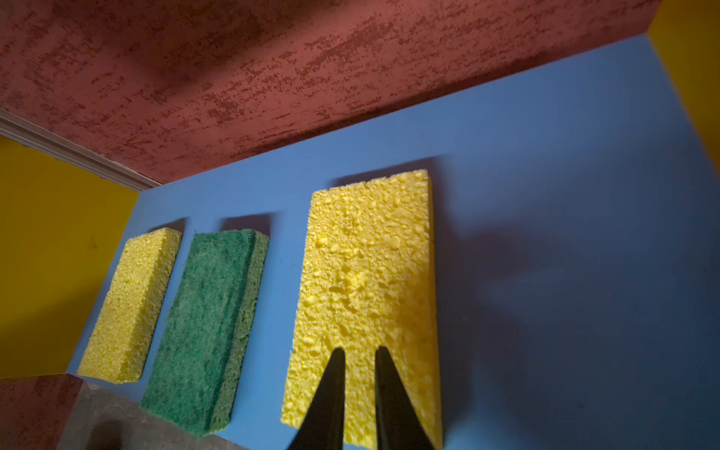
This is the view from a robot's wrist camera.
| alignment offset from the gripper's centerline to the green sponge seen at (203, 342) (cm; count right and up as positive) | -10, -5 |
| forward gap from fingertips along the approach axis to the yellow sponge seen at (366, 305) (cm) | 3 |
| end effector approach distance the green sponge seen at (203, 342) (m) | 0.05 |
